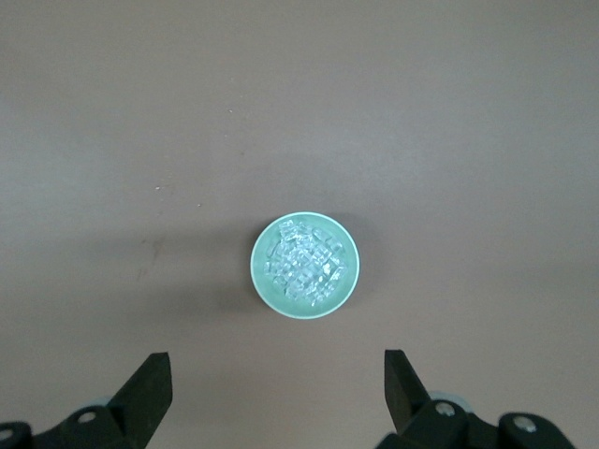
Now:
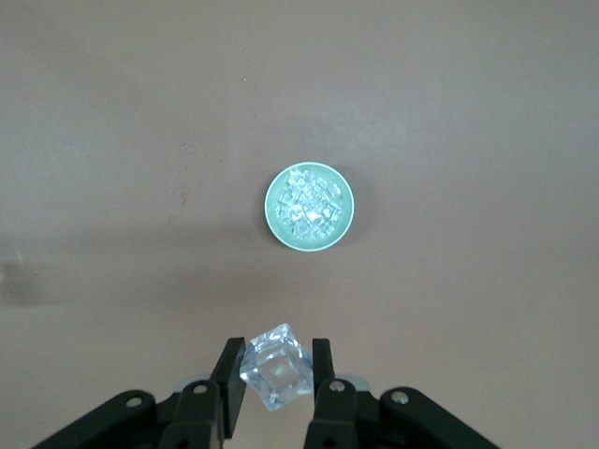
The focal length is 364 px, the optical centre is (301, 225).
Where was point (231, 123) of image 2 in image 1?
[214, 161]
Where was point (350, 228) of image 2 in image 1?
[354, 290]
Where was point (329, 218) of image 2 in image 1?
[329, 276]
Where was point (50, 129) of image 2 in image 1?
[0, 166]
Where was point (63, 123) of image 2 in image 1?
[16, 158]
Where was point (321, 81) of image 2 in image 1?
[321, 114]
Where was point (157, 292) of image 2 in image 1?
[122, 359]
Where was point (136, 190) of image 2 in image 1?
[100, 238]
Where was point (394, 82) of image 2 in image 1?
[407, 116]
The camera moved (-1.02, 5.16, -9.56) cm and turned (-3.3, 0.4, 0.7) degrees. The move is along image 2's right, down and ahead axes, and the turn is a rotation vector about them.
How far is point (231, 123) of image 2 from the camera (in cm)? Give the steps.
Match in image 1: (214, 161)
Lens distortion: small
Without the rotation = (214, 161) rotated by (3.3, -0.4, -0.7) degrees = (209, 140)
Disparity in x = 209 − 231 = -22 px
Pixels from centre = 209 − 301 = -92 px
Depth = (focal length × move right − pixels from centre × move ahead) ÷ disparity = (364 × (-1.02) − (-92) × (-9.56)) ÷ (-22) = (-371.28 − 879.52) ÷ (-22) = -1250.8 ÷ (-22) = 56.9 cm
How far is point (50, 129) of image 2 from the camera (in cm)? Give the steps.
Match in image 1: (0, 166)
Lens distortion: small
Without the rotation = (0, 166) rotated by (3.3, -0.4, -0.7) degrees = (-8, 148)
Disparity in x = -8 − 50 = -58 px
Pixels from centre = -8 − 301 = -309 px
Depth = (focal length × move right − pixels from centre × move ahead) ÷ disparity = (364 × (-1.02) − (-309) × (-9.56)) ÷ (-58) = (-371.28 − 2954.04) ÷ (-58) = -3325.32 ÷ (-58) = 57.3 cm
